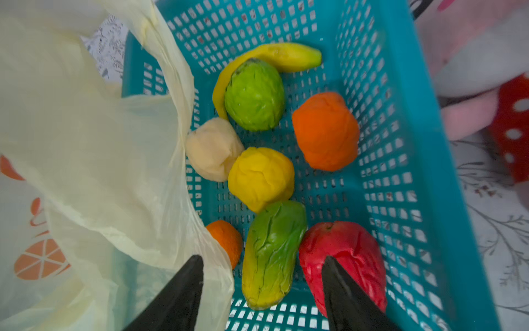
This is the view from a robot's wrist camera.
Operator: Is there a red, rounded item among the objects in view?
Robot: Yes, there is.
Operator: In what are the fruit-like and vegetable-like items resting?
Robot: A teal plastic basket with perforations.
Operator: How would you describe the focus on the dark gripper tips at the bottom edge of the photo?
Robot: The dark gripper tips appear blurry and out of focus.
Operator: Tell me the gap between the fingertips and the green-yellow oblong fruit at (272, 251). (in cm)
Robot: Roughly 6.0 cm.
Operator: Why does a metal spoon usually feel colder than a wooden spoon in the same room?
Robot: Metal conducts heat away from the hand more quickly than wood does.
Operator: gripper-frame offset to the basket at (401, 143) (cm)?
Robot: Roughly 8.8 cm right, 4.5 cm up and 4.5 cm forward.
